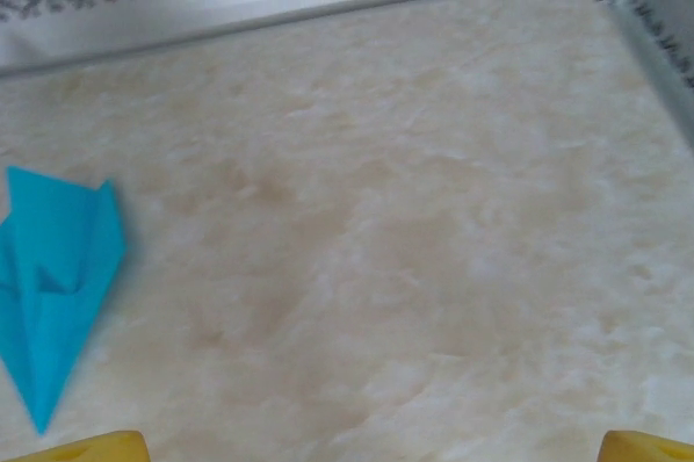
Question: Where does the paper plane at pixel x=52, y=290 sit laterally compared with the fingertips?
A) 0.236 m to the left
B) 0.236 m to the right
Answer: A

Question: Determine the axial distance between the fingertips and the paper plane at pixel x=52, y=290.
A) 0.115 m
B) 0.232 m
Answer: B

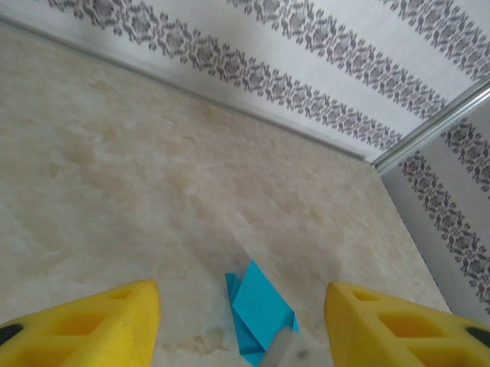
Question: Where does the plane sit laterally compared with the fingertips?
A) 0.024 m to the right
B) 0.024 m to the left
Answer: A

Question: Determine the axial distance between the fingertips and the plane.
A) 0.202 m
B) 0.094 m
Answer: A

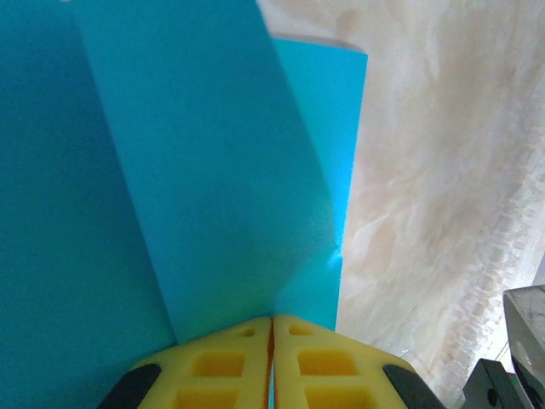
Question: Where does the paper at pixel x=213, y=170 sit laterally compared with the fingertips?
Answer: 0.011 m to the left

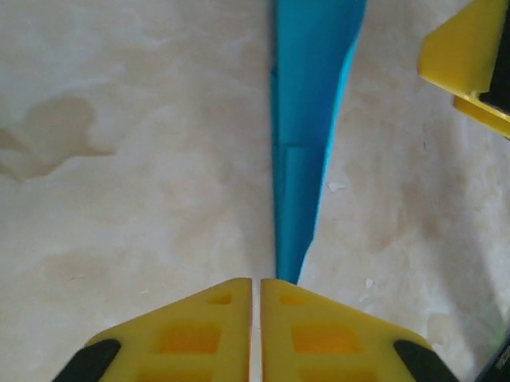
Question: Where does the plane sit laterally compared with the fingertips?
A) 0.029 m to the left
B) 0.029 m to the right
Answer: B

